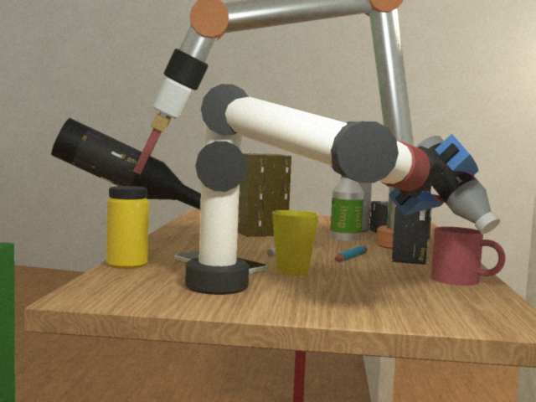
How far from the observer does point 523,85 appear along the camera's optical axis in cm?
396.8

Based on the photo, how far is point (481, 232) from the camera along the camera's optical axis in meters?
0.845

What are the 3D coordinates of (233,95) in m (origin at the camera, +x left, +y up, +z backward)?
(0.044, 0.135, -0.808)

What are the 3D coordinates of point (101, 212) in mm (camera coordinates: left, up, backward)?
(1240, -84, -4748)

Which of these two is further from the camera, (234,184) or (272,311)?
(234,184)

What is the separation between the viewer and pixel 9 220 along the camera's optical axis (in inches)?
194.63

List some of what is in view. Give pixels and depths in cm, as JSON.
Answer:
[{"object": "box", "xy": [263, 193], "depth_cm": 128.2}, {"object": "jar", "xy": [127, 227], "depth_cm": 94.4}]

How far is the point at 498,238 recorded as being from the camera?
4094mm

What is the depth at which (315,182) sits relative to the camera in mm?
4342

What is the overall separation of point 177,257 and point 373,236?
0.492m

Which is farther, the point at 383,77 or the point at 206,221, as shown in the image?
the point at 383,77

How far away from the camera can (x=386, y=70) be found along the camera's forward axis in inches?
46.58

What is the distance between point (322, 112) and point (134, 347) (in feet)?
6.523

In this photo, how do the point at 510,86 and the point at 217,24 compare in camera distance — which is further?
the point at 510,86

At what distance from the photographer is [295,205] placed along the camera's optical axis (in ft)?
14.408

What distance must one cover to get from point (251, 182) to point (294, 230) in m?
0.343

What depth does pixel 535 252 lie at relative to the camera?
1580mm

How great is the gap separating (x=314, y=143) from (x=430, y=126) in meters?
3.578
